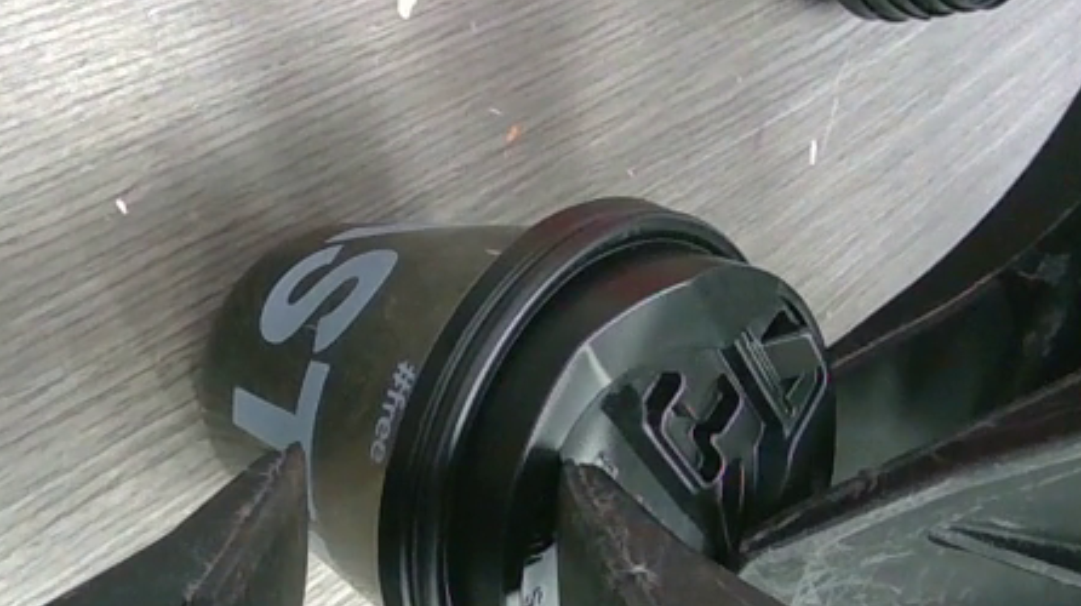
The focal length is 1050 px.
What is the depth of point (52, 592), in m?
0.21
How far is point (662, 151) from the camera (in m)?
0.31
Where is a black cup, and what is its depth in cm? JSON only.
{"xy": [461, 355], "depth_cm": 14.4}
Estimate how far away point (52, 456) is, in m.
0.20
